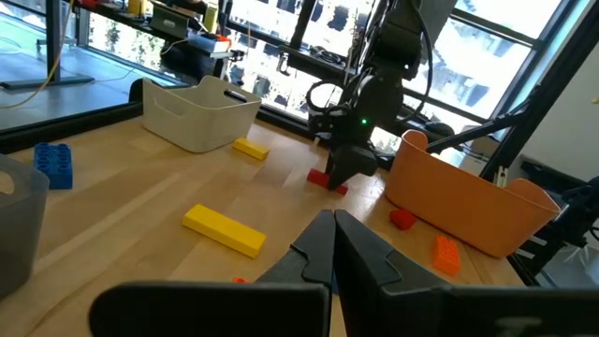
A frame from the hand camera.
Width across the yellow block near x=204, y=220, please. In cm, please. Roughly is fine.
Roughly 3 cm

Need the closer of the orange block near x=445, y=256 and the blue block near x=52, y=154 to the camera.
The blue block

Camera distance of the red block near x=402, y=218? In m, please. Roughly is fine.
Roughly 0.51 m

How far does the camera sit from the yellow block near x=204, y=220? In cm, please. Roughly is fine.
Roughly 34 cm

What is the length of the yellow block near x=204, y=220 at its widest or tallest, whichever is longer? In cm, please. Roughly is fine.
Roughly 9 cm

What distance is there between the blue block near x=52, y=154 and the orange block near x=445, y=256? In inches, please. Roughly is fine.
Roughly 21 in

